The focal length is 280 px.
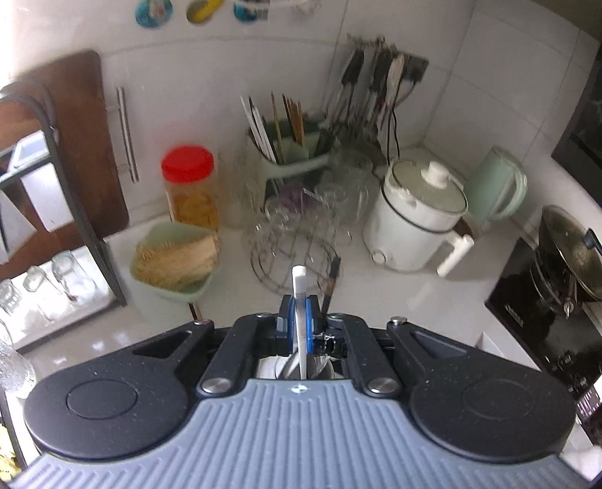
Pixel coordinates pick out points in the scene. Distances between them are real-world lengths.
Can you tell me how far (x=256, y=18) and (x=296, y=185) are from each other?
309mm

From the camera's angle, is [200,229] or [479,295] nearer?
[200,229]

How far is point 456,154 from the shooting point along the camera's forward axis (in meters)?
0.992

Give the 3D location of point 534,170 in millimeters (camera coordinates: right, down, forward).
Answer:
(851, -244, 739)

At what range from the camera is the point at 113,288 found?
14.38 inches

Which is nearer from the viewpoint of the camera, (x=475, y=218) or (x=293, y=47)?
(x=293, y=47)

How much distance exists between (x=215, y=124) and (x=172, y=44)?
182 millimetres

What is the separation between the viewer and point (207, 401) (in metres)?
0.053

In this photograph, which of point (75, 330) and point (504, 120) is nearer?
point (75, 330)

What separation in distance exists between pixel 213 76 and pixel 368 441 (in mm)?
515

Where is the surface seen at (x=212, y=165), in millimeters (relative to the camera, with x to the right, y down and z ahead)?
(-151, -124, 459)

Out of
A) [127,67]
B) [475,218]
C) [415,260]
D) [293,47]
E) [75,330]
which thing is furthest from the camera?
[475,218]

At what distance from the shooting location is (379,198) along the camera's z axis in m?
0.548

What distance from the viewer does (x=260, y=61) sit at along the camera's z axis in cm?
44.6

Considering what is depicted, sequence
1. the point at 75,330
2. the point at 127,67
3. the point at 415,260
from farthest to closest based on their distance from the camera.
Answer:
the point at 415,260 → the point at 75,330 → the point at 127,67

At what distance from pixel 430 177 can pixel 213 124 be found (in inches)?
16.48

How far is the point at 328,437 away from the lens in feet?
0.146

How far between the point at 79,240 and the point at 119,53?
301 millimetres

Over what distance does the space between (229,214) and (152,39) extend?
37.0 centimetres

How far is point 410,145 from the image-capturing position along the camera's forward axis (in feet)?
3.412

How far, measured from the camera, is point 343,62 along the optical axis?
558mm

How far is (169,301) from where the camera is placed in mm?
437

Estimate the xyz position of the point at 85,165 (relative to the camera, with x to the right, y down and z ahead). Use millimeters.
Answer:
(-315, -106, 315)
